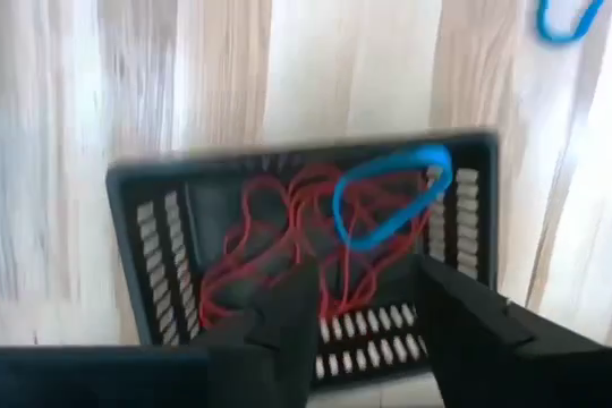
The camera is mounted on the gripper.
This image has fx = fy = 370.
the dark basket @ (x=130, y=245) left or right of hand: left
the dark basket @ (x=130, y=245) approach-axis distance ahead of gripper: 0.028 m
